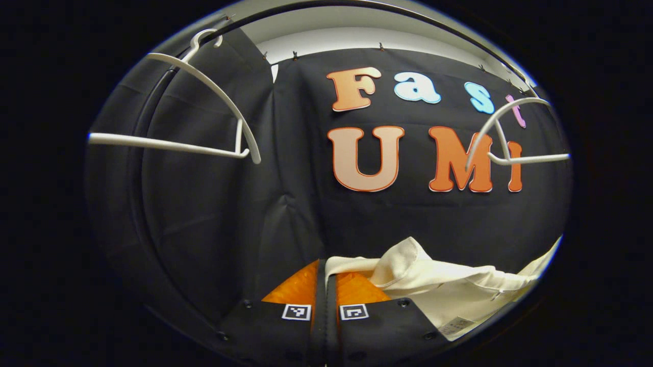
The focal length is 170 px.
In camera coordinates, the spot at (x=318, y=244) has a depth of 80.3 centimetres.
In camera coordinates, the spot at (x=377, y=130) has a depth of 62.9 centimetres.
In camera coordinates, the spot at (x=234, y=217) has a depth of 49.0 centimetres.
